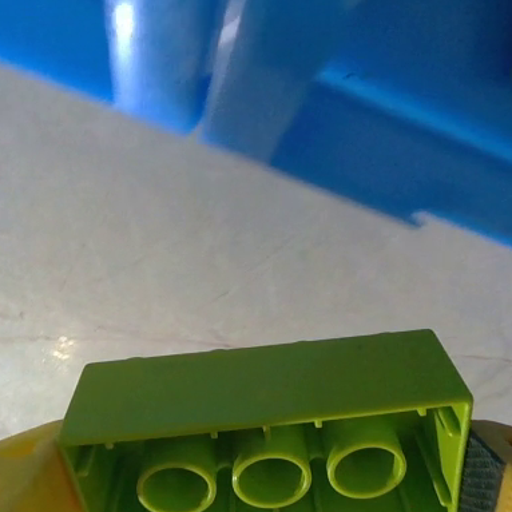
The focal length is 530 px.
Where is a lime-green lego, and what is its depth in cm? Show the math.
Position in the image: (322, 441)
Edges: (68, 468), (467, 428)
Apparent size = sqrt((467 - 68)^2 + (468 - 428)^2) = 401 px
Real size: about 6.2 cm
Depth = focal length * real size / apparent size = 530 * 6.2 / 401 = 8.2 cm
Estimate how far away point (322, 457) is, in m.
0.09
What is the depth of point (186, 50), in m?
0.06
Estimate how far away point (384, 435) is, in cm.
8.6
